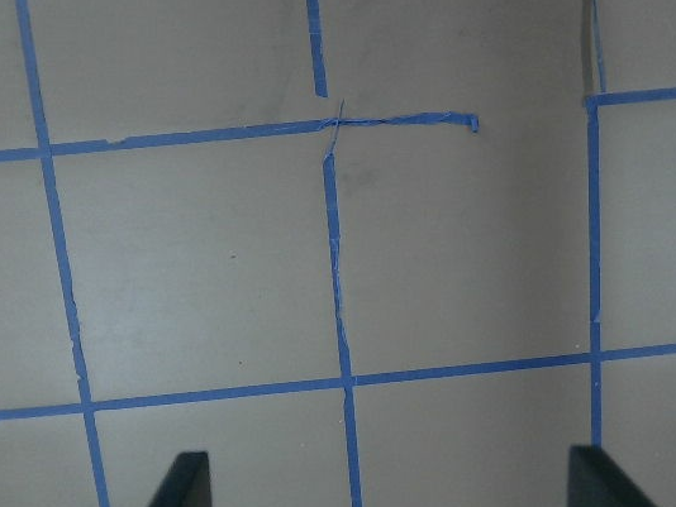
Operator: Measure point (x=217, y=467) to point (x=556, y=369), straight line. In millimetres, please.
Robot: 338mm
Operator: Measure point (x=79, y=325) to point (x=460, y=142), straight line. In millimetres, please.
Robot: 383mm
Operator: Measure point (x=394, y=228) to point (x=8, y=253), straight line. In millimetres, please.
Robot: 346mm
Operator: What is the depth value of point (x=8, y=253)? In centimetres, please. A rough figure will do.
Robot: 52cm
